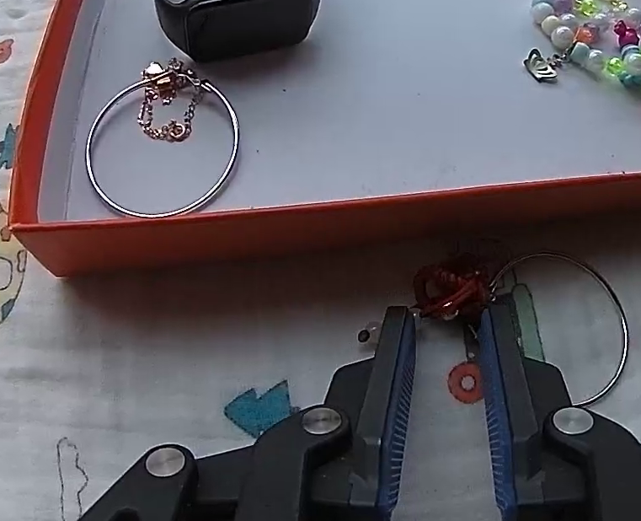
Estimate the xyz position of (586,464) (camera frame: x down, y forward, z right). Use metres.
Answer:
(0.032, 0.066, 0.038)

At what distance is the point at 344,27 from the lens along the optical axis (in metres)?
0.18

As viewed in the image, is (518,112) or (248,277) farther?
(518,112)

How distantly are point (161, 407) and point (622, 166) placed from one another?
0.17 meters

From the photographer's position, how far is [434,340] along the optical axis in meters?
0.14

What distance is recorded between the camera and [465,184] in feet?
0.51

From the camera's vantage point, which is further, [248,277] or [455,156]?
[455,156]

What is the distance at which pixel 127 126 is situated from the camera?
0.15m

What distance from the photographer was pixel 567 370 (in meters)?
0.13

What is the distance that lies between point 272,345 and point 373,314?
28mm

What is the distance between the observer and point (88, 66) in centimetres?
16.1

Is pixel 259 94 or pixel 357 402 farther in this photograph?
pixel 259 94

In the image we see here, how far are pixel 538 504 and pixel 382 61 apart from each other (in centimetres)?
15.2

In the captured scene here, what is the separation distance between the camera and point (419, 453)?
12.3 centimetres

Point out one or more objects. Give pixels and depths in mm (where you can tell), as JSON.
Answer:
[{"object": "red charm", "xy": [448, 287], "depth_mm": 140}, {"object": "thin silver bangle", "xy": [604, 333]}]

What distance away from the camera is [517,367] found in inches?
3.60

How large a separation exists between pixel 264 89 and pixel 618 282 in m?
0.13

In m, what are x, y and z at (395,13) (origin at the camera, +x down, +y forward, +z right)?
(-0.096, 0.184, 0.026)
